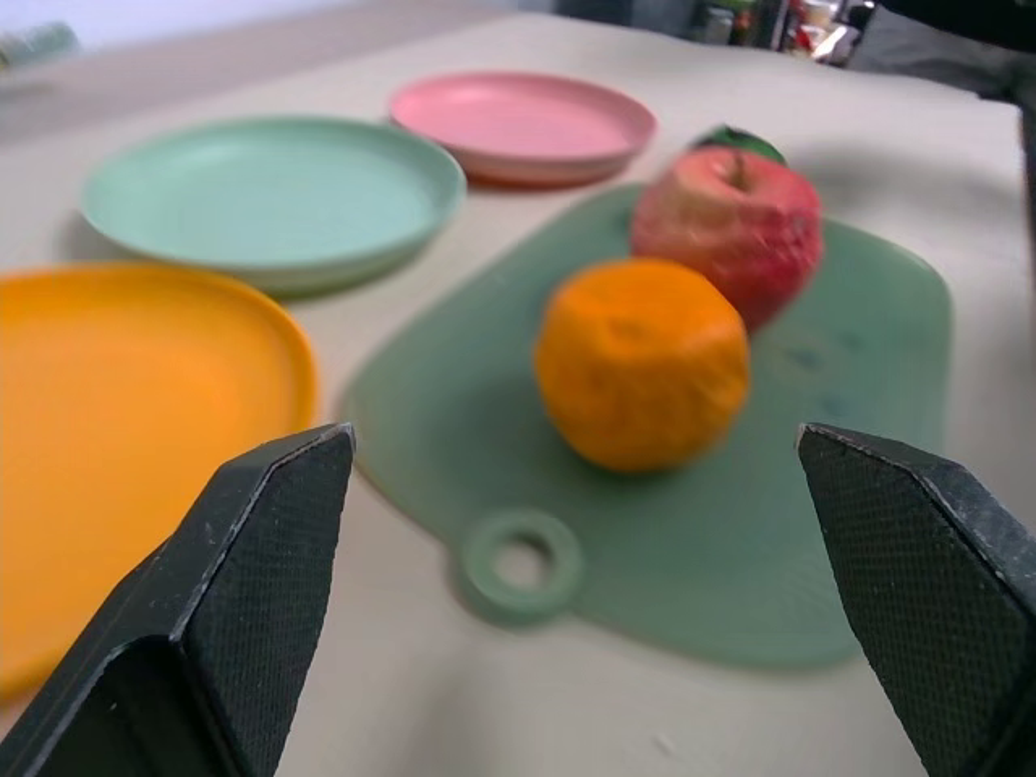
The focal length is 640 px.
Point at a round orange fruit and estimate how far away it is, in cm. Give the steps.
Position in the image: (641, 347)
Edge pixels: (534, 365), (748, 365)
Span in the image = 748 - 534 = 214 px
True span ~ 6.5 cm
Distance = focal length * true span / span in the image = 640 * 6.5 / 214 = 19.4 cm
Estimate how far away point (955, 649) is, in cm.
6.5
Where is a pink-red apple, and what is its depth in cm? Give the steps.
Position in the image: (729, 214)
Edge pixels: (662, 178), (810, 276)
Span in the image = sqrt((810 - 662)**2 + (276 - 178)**2) = 178 px
True span ~ 7.0 cm
Distance = focal length * true span / span in the image = 640 * 7.0 / 178 = 25.2 cm
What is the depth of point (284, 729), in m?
0.072
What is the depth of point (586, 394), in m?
0.190
